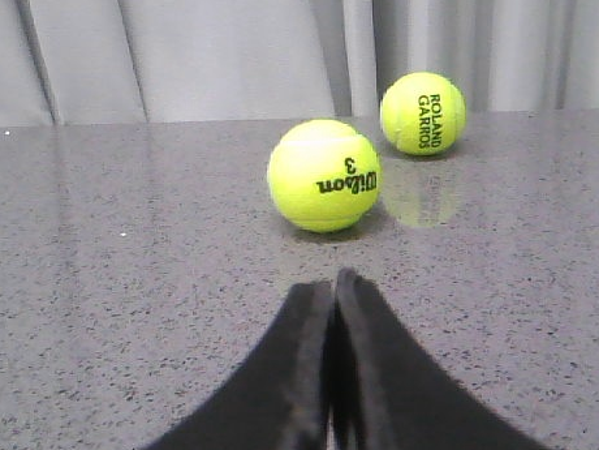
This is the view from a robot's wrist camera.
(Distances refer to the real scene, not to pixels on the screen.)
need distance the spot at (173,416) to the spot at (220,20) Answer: They're about 43.9 centimetres apart.
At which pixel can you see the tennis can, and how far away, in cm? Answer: The camera can't see the tennis can from here.
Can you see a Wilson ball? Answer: yes
